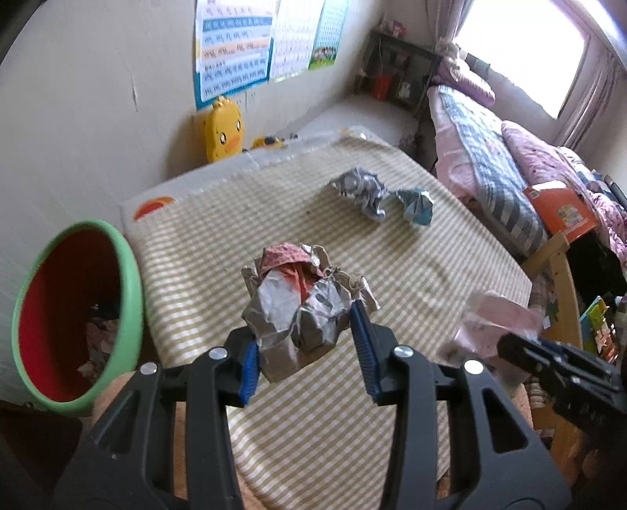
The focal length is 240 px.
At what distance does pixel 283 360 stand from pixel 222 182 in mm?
306

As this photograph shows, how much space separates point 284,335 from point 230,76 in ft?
2.681

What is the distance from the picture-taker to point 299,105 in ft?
3.865

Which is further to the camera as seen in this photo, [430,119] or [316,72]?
[430,119]

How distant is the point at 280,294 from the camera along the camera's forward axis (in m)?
0.102

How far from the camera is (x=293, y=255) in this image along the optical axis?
0.118 metres

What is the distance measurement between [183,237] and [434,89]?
199.8cm

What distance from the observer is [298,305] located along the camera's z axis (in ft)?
0.335

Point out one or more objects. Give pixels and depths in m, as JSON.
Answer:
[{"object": "woven striped cloth mat", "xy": [412, 274], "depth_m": 0.298}, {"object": "smooth green plastic bin", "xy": [133, 297], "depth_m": 0.183}]

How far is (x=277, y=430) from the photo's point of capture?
16.9 cm

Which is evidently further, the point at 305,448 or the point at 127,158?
the point at 127,158

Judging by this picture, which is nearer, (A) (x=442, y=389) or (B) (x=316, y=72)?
(A) (x=442, y=389)

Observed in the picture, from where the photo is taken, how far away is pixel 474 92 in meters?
1.412

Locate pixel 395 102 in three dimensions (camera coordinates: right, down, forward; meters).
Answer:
(0.851, -1.463, 2.047)

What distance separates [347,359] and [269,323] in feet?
0.539

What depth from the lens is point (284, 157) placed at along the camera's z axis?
393 millimetres

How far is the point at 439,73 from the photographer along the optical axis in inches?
58.44

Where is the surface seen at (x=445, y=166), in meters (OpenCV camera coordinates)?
(0.378, -0.229, 0.586)
